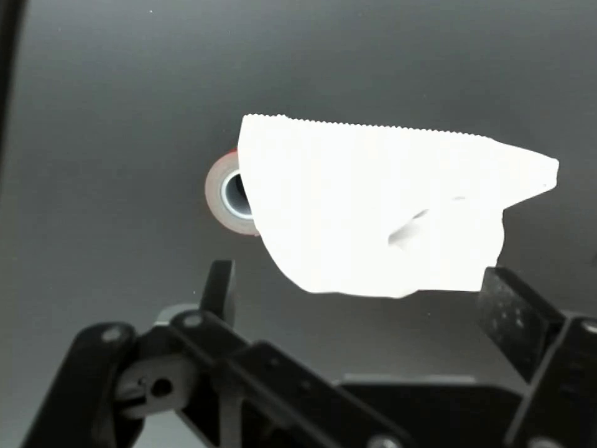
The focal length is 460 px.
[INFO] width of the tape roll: 0.9 inches.
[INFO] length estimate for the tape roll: 1.8 inches.
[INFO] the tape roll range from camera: 11.0 inches.
